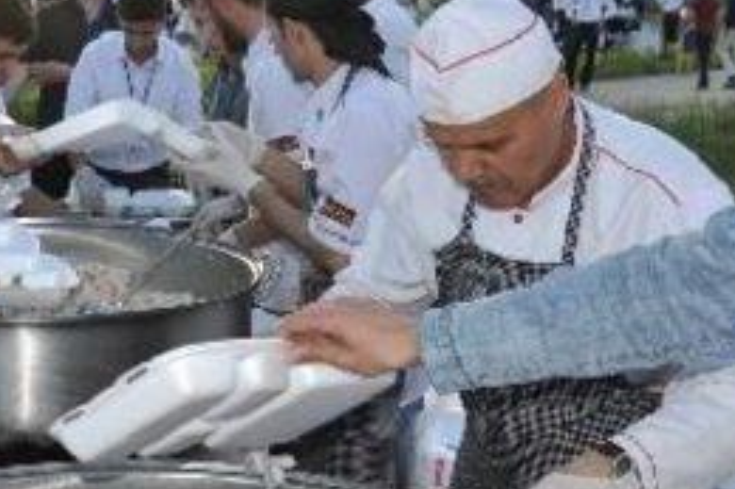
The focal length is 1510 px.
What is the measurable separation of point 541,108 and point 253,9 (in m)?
4.32

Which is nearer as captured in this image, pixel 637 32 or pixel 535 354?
pixel 535 354

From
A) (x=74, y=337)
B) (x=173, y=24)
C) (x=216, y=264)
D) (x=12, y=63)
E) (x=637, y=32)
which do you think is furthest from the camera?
(x=637, y=32)

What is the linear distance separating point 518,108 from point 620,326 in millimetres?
739

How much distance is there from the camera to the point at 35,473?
8.67 feet

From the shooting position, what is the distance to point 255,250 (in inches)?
205

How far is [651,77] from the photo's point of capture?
1030 inches

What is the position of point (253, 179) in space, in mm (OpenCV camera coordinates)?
(-403, -229, 5286)

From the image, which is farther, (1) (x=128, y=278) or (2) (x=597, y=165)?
(1) (x=128, y=278)

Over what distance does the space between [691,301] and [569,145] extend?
889 mm

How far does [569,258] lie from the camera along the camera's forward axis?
3109 millimetres

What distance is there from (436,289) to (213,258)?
147 cm

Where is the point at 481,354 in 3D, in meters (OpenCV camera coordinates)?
(0.19, 0.18, 2.47)

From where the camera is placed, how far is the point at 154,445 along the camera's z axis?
269 cm

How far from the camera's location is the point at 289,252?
544 centimetres

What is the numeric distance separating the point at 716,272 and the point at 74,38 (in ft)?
30.7

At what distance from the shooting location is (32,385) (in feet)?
11.5

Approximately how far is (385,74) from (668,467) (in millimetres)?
3016

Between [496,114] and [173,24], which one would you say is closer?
[496,114]

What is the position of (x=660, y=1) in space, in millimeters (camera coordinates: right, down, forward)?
(7116, -5934, 37243)

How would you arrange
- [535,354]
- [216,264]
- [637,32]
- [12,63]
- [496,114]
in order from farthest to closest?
[637,32] > [12,63] > [216,264] > [496,114] > [535,354]

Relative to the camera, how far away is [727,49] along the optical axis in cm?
2537

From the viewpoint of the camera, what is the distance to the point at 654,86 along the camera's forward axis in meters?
24.3
